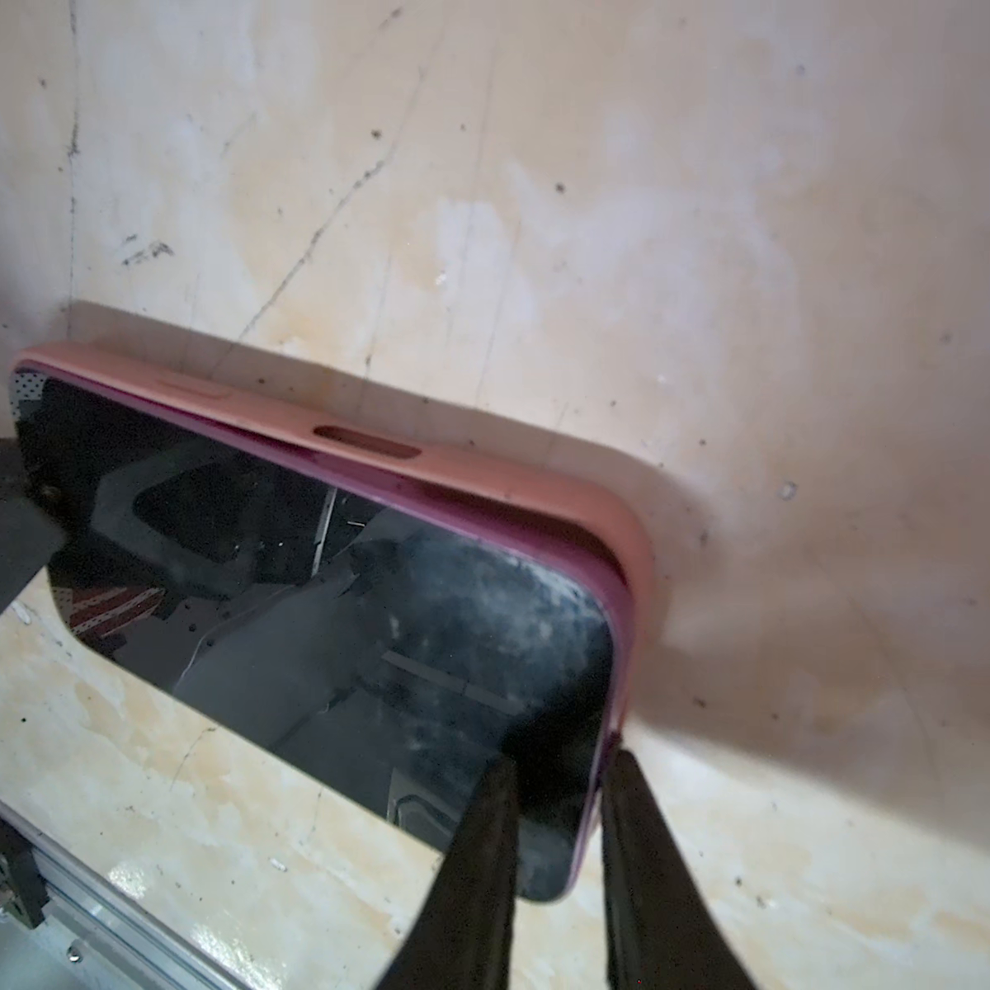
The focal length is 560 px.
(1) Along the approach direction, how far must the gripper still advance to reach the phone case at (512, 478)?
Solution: approximately 2.0cm
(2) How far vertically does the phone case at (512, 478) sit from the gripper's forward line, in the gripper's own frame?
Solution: up by 4.7cm
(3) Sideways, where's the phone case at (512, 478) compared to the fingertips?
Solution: left by 0.6cm
